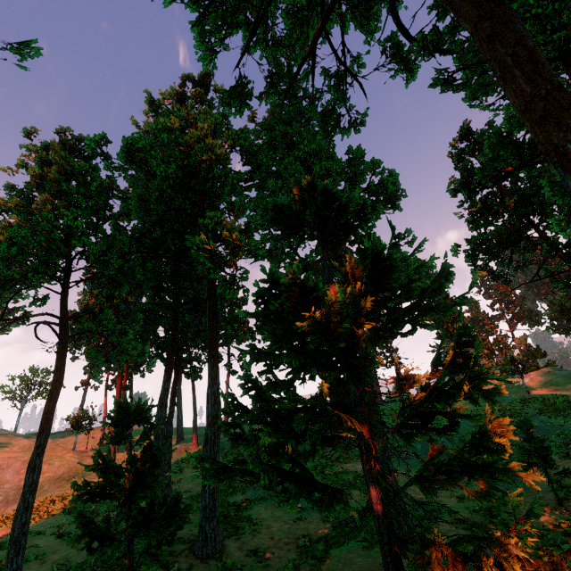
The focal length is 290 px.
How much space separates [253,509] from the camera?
1627 centimetres

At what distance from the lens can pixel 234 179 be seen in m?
15.7

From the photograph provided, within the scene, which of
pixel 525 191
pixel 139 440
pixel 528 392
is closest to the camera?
pixel 139 440

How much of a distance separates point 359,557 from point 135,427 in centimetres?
6063

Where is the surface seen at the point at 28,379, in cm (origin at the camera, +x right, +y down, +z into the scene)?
(-4742, 1734, 5259)

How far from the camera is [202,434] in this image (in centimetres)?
4528

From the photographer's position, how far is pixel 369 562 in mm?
9352

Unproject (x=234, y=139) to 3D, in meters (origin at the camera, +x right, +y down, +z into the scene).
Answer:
(-2.72, -7.74, 15.14)

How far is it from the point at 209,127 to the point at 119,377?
30.1 m

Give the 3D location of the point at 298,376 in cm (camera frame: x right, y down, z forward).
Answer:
(24, 169, 527)

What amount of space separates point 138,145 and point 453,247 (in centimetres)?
2096

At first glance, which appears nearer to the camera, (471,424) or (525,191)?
(525,191)

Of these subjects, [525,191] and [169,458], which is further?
[169,458]

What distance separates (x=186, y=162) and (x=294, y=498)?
58.4 feet

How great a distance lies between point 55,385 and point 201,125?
48.7ft

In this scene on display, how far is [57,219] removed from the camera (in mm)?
14625

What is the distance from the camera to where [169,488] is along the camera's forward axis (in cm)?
2033

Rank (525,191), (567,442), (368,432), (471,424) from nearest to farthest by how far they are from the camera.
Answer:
(368,432) < (525,191) < (567,442) < (471,424)

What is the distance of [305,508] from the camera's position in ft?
49.8

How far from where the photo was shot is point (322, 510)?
4.36m

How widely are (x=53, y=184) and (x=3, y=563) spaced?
19.8 meters

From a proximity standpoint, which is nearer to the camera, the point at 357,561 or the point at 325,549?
the point at 357,561

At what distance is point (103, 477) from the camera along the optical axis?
27.3 feet
